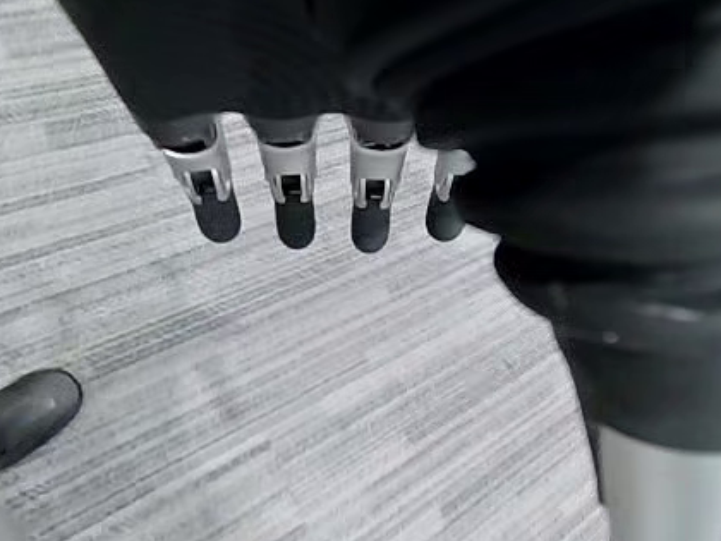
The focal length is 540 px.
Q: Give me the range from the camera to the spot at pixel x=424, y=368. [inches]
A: 30.0in
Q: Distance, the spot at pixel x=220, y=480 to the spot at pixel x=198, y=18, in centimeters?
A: 64.1cm
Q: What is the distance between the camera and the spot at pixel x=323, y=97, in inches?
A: 3.7in
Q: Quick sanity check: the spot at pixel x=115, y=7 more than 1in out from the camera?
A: yes
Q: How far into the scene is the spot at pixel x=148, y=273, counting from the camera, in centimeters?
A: 63.3cm
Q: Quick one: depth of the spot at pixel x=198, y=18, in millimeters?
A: 76mm
